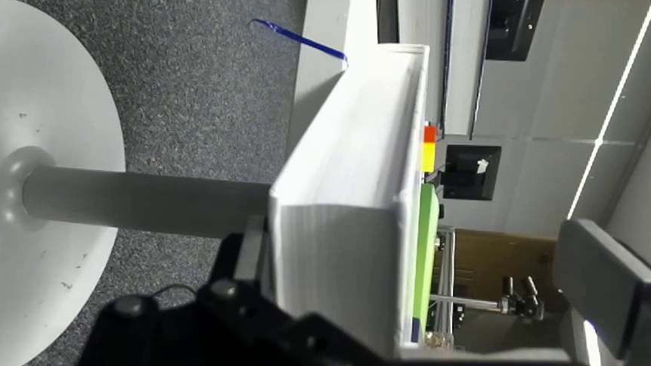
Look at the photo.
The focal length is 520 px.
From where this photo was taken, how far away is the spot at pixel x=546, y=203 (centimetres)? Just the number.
567

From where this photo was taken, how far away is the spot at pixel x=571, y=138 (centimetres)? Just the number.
506

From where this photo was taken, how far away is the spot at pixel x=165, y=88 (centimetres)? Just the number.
148

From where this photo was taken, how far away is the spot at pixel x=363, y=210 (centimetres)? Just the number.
13

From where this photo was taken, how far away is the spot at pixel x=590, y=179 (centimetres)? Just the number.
531

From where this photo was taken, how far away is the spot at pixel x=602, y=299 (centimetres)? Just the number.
14

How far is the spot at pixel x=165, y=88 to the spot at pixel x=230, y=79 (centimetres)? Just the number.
47

